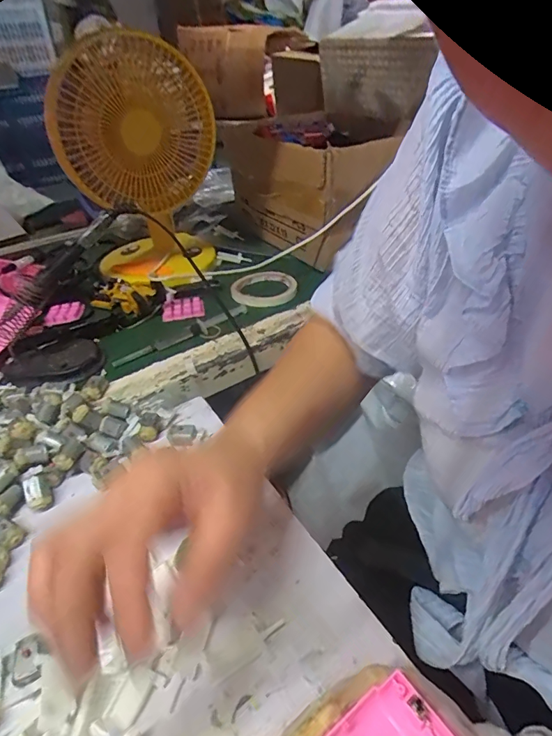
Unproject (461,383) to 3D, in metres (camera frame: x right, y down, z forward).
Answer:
(0.109, 0.009, 0.258)

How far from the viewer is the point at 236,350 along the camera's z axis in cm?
54.1

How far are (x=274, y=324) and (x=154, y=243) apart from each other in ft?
1.084

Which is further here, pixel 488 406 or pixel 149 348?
pixel 149 348

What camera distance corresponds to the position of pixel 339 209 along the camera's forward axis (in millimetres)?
652

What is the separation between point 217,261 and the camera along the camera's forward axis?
2.465 feet

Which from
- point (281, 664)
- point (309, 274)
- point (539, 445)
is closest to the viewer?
point (539, 445)

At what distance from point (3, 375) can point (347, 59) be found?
1060mm

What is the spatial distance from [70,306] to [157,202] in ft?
0.667

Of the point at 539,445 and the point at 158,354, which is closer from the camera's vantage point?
the point at 539,445

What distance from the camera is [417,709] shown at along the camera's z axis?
0.224m

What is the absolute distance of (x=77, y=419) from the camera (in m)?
0.443

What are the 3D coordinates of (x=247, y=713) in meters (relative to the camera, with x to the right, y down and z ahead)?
(-0.017, 0.209, 0.266)

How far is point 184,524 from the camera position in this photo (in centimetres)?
20.8

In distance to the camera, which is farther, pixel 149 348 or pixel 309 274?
pixel 309 274

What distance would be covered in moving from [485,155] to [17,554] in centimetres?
42.9

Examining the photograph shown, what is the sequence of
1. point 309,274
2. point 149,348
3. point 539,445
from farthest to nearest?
1. point 309,274
2. point 149,348
3. point 539,445

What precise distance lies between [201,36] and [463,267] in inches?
73.00

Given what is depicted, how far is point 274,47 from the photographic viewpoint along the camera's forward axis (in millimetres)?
1636

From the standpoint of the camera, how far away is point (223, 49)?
5.521ft

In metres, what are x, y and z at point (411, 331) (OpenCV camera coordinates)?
(0.095, -0.026, 0.309)

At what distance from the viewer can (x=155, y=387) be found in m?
0.495

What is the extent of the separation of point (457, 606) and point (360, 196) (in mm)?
542
